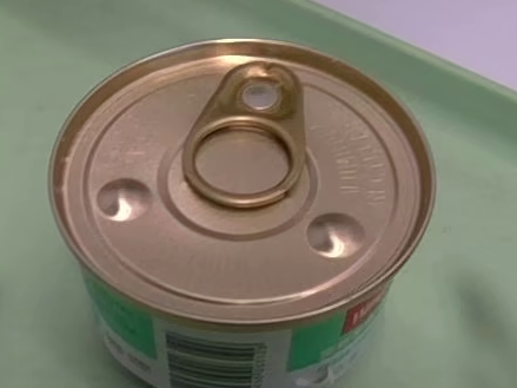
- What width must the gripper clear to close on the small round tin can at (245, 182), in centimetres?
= 6.5
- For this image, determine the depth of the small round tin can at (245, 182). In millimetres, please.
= 137
